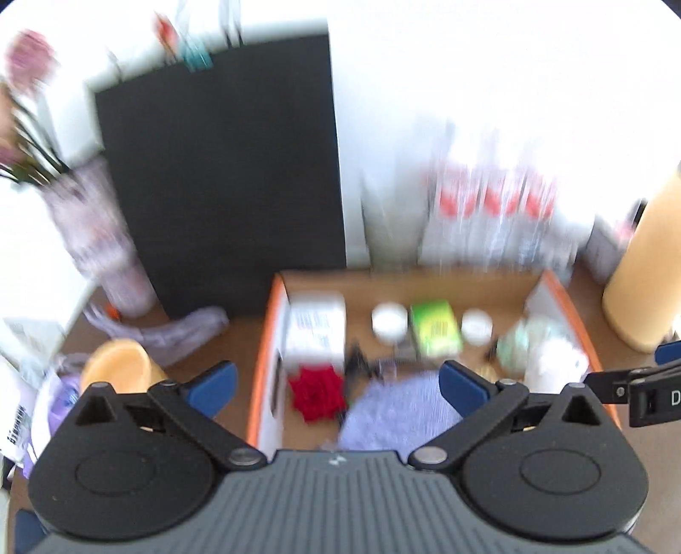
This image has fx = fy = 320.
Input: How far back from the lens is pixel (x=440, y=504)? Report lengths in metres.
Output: Close to 0.044 metres.
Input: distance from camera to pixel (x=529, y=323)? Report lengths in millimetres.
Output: 308 millimetres or so.
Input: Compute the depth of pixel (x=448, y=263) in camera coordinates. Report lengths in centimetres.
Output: Approximately 43.8 centimetres.
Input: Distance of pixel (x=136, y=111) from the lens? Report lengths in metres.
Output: Estimated at 0.230 metres.
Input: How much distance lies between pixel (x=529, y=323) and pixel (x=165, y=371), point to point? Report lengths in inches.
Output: That's roughly 17.2 inches.
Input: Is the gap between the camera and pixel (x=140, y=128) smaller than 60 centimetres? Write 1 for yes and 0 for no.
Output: 1
